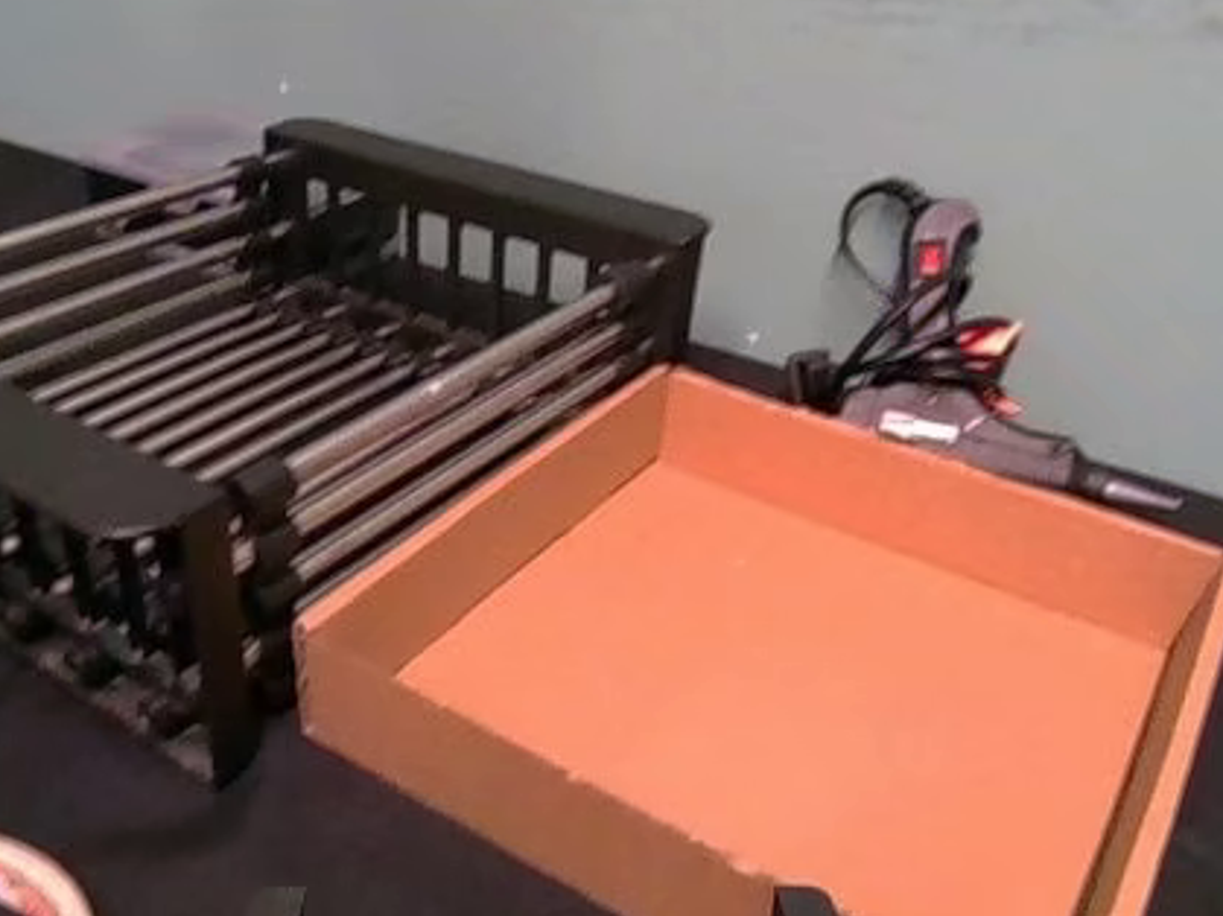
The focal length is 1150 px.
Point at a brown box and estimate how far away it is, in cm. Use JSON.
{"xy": [737, 646], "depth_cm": 36.0}
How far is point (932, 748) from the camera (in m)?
0.327
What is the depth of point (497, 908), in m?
0.277
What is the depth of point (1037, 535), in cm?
37.5
